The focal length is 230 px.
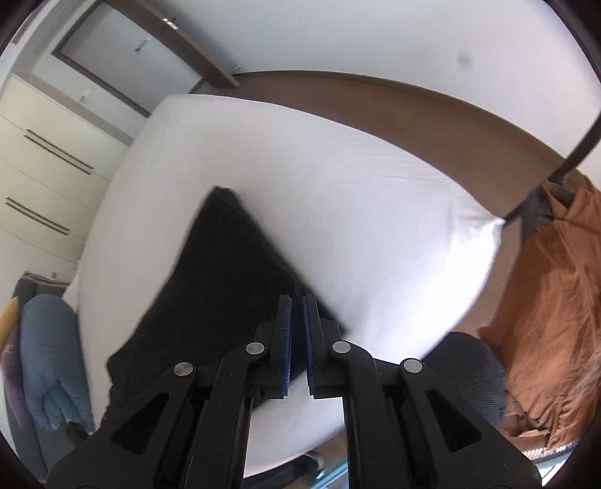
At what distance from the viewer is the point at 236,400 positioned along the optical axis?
0.055 meters

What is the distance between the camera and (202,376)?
70 millimetres

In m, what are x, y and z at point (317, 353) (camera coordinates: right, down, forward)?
(0.008, 0.038, 0.080)

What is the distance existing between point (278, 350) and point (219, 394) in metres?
0.030

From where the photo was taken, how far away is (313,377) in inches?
2.77

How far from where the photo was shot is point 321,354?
7.9cm

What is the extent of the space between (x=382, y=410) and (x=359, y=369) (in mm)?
19

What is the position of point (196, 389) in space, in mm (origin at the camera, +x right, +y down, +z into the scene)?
(-35, 47, 64)

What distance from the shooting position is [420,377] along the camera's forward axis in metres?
0.062

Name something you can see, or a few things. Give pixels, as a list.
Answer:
- pants [218,278]
- bed [338,196]
- blue-grey pillow [49,357]

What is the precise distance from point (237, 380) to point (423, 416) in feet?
0.188

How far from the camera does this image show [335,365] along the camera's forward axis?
75mm

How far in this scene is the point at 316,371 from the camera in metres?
0.073

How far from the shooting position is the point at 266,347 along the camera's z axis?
0.081 meters
